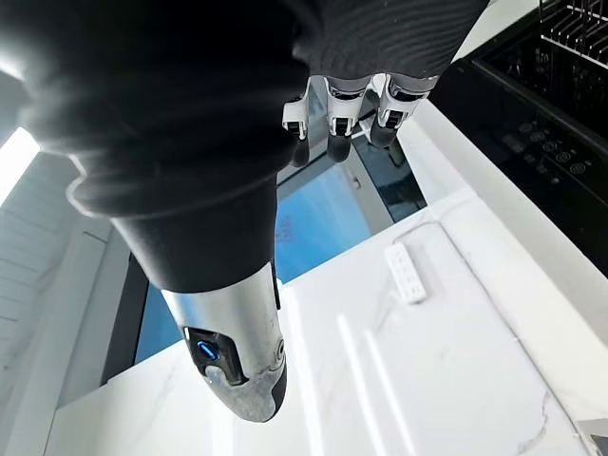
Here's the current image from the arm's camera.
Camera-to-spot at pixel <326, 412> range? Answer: Somewhere near 83.8 centimetres.
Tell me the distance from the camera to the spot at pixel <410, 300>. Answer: Roughly 87.2 centimetres.
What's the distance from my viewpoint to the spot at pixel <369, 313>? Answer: It's roughly 92.5 centimetres from the lens.
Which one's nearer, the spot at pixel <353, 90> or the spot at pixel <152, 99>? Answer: The spot at pixel <152, 99> sits closer.
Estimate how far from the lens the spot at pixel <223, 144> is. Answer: Estimated at 5.1 centimetres.
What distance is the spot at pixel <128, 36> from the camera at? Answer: 3.8 centimetres.
